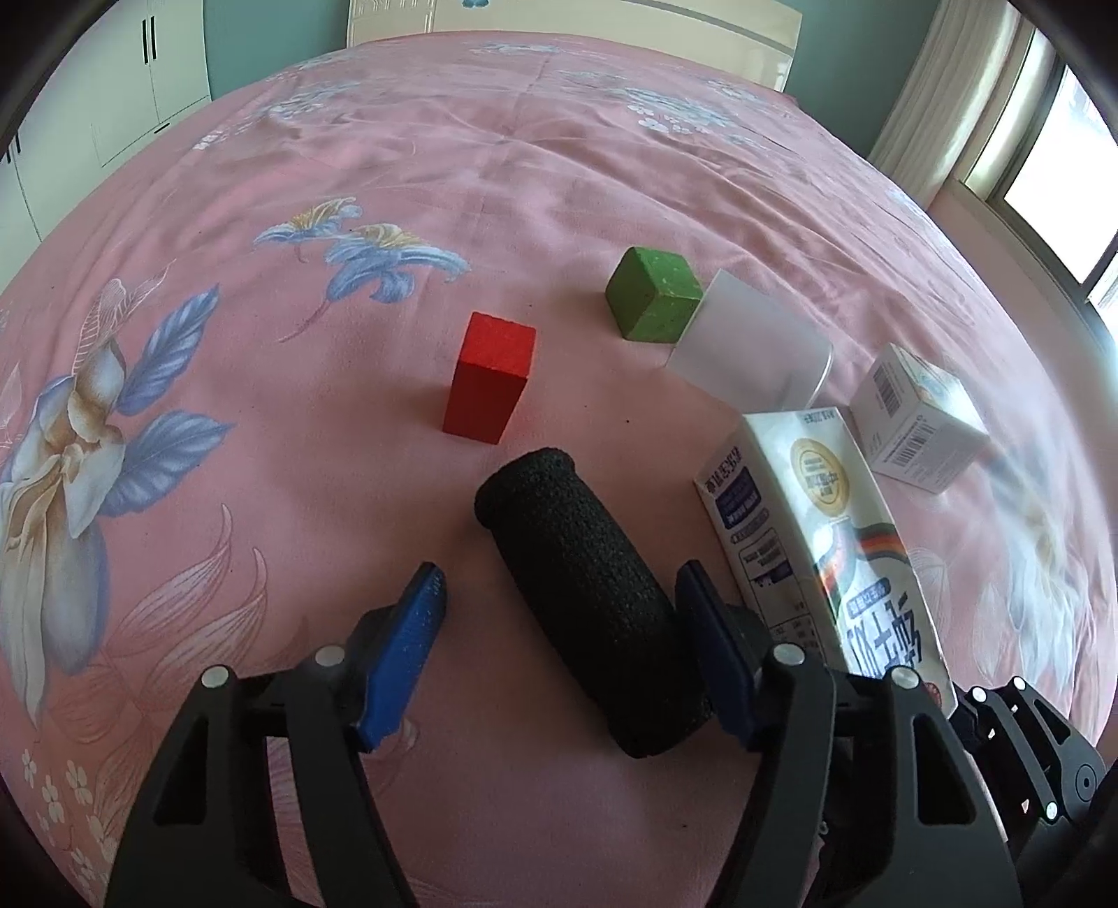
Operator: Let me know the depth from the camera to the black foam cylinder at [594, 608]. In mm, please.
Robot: about 97 millimeters
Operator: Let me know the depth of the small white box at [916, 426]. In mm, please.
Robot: about 132 millimeters
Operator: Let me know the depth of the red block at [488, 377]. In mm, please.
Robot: about 116 millimeters
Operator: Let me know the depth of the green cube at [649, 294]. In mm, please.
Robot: about 157 millimeters
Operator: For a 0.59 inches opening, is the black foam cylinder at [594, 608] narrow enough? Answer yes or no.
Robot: no
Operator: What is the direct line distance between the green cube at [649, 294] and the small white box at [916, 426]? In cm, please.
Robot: about 12.6 centimeters
